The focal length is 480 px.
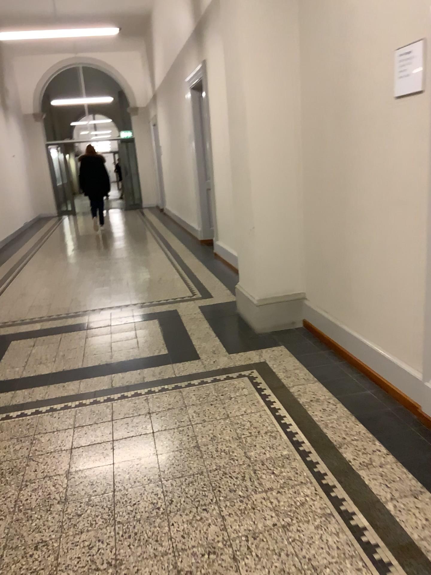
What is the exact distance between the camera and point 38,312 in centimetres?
444

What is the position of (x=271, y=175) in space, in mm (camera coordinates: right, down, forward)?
(411, -762, 3436)

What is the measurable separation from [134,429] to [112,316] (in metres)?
1.86

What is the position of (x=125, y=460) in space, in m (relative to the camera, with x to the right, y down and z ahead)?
(-0.41, 0.83, 2.21)

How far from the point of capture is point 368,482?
1.91 metres

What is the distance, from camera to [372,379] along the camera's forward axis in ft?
9.04

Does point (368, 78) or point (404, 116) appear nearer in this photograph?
point (404, 116)

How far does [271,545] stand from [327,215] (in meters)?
2.10

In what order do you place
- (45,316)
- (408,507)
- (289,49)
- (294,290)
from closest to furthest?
1. (408,507)
2. (289,49)
3. (294,290)
4. (45,316)

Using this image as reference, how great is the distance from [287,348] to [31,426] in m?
1.69

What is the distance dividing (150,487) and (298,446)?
0.69 meters

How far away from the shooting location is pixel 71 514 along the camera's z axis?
1.89 meters

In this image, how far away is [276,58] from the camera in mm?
3238

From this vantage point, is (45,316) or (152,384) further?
(45,316)

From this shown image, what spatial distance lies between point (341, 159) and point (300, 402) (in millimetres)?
1446

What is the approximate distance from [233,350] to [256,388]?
588mm

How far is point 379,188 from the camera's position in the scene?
2498mm

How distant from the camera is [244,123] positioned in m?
3.39

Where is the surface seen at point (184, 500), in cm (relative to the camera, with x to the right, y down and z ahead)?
(-12, 88, 191)

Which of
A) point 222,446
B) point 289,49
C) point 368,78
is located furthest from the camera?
point 289,49

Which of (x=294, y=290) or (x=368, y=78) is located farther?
(x=294, y=290)

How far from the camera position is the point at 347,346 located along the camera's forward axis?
3.04m

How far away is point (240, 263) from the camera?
11.9ft
